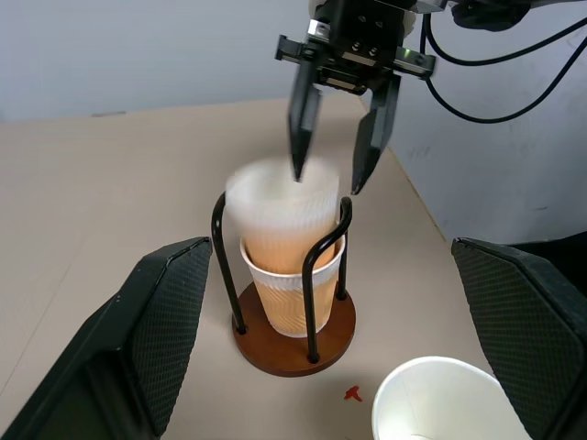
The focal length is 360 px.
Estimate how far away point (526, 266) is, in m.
0.07
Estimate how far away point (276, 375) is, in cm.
27.7
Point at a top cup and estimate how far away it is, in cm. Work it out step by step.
Position in the image: (282, 214)
Endpoints: (231, 215), (336, 215)
Size in the image = 336 - 231 = 105 px
True size ≈ 6.5 cm
Distance = focal length × true size / size in the image = 360 × 6.5 / 105 = 22.3 cm
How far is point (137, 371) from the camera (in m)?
0.06
